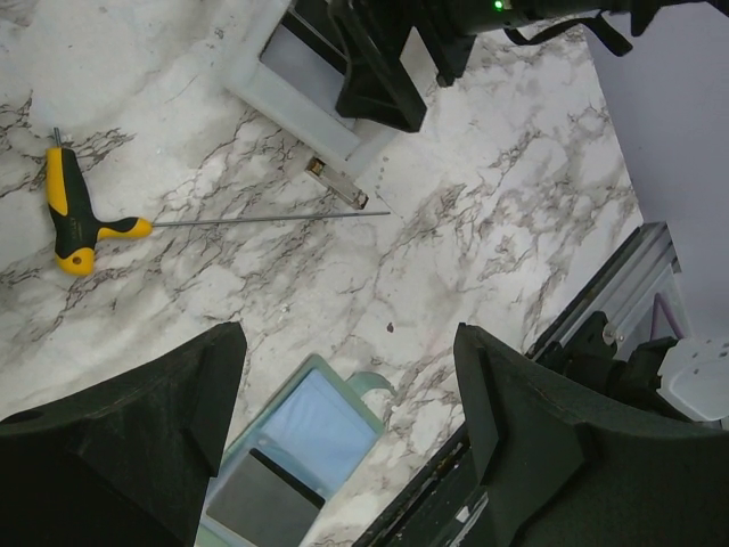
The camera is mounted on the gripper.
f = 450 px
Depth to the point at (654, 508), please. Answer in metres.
The depth is 0.053 m.
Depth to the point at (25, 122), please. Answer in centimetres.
27.0 cm, roughly.
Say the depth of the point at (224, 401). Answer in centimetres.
Around 12.8 cm.
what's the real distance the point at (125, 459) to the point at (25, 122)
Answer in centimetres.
Roughly 28.6 cm.
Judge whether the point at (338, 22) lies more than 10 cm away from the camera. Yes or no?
Yes
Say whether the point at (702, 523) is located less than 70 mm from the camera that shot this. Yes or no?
Yes
